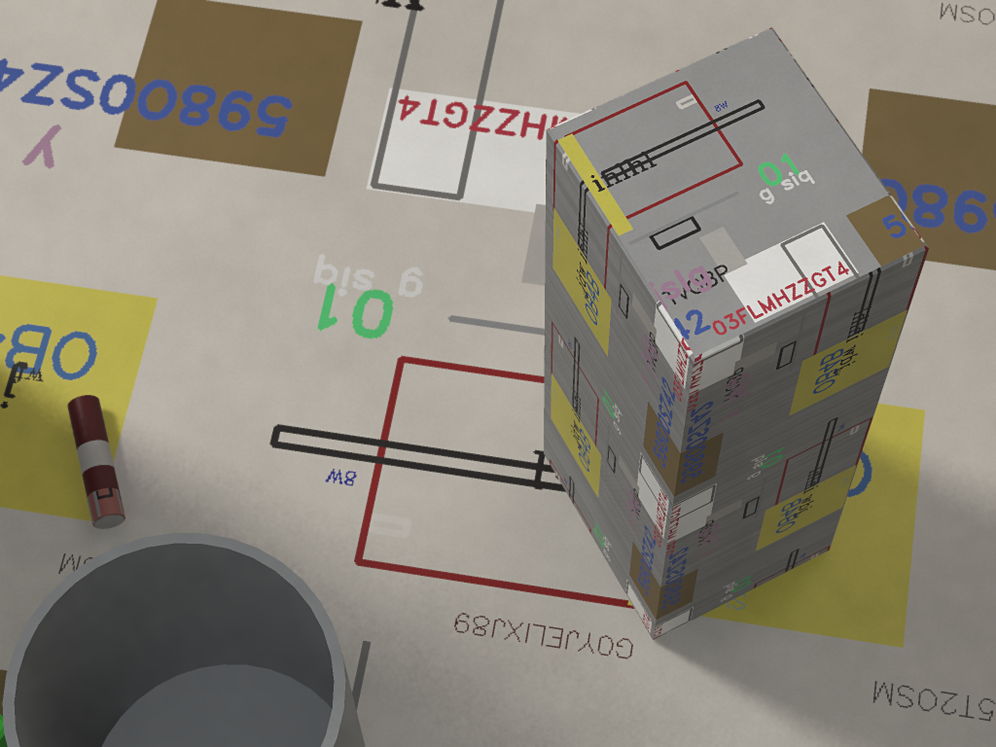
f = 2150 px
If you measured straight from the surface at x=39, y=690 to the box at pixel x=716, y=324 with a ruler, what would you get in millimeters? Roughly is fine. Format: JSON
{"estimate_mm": 215}

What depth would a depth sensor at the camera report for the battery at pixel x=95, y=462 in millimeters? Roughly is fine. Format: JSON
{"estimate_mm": 686}

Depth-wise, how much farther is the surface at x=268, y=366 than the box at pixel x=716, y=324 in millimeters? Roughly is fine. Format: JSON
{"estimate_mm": 214}

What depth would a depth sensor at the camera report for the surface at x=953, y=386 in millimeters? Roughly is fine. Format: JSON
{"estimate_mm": 705}

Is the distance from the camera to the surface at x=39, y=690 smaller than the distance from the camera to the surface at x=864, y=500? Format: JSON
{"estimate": true}

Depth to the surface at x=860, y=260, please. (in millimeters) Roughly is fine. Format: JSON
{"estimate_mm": 505}

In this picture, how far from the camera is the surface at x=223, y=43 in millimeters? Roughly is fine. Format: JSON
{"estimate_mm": 770}

